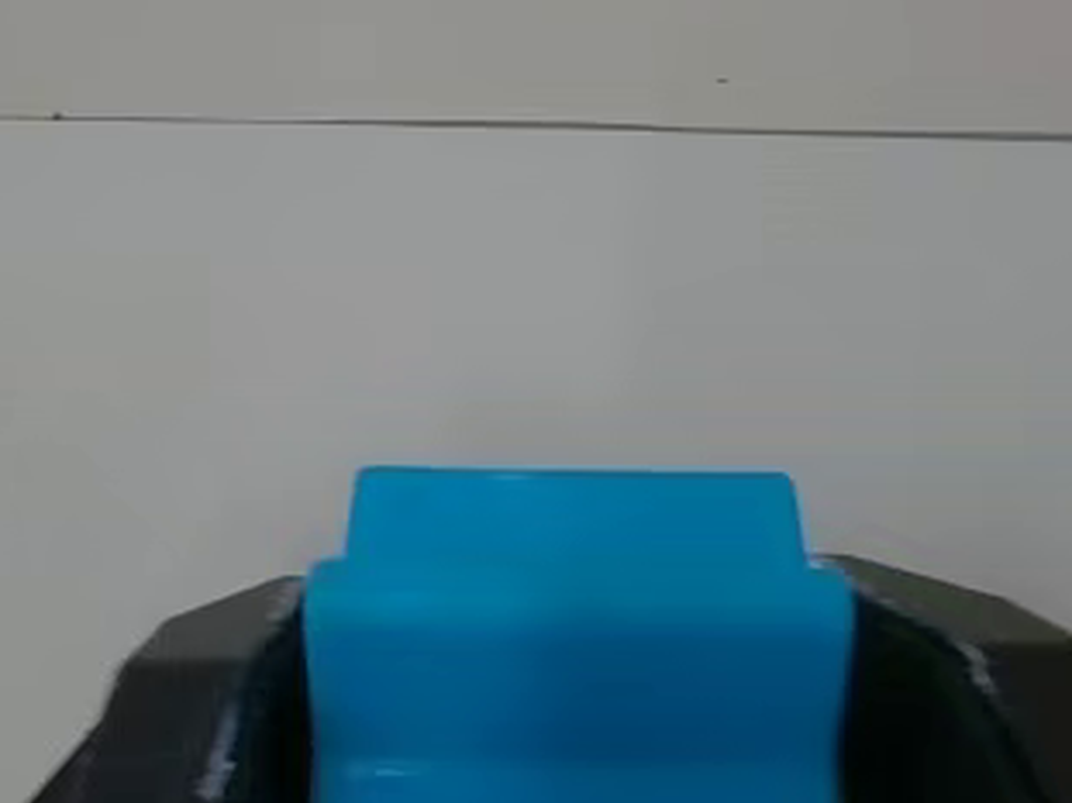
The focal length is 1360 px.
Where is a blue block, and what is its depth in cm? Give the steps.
Location: (573, 718)
Edge pixels: (314, 724), (837, 730)
Span in the image = √((837 − 314)² + (730 − 724)²) = 523 px
True span ≈ 3.1 cm
Distance = focal length × true span / span in the image = 1360 × 3.1 / 523 = 8.1 cm
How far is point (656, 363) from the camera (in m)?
0.124
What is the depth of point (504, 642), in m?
0.079
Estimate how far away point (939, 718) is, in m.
0.076
